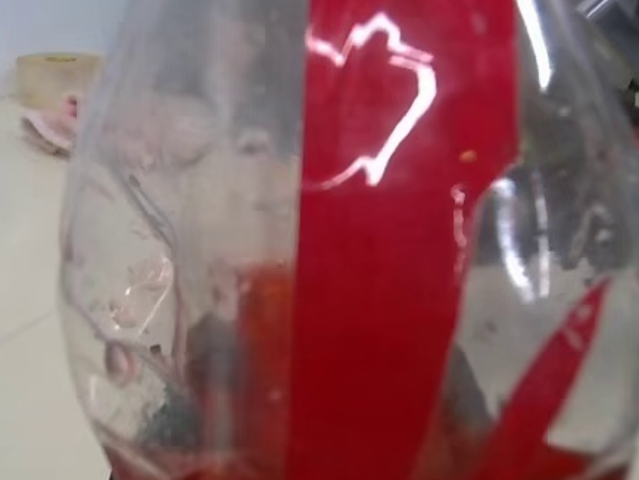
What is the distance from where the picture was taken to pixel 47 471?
21.8cm

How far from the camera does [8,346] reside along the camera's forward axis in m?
0.282

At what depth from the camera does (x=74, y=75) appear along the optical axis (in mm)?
689

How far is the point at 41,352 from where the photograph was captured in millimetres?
282

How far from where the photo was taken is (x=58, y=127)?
1.774ft
